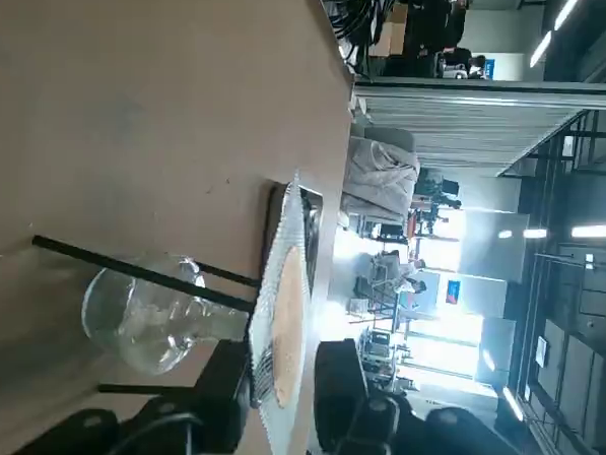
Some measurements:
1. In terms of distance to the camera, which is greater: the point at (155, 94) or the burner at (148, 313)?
The point at (155, 94) is further away.
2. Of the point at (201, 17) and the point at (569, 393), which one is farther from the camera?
My answer is the point at (569, 393).
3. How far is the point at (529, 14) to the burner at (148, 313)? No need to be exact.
About 21 feet apart.
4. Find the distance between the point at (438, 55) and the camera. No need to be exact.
About 14 feet.
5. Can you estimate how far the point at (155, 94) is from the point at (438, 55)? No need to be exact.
It's about 15 feet.
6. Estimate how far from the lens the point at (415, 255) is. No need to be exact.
I'd say 19 feet.
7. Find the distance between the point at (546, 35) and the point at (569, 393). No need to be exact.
Just about 15 feet.
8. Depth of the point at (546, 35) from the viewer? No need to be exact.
Its depth is about 16 feet.
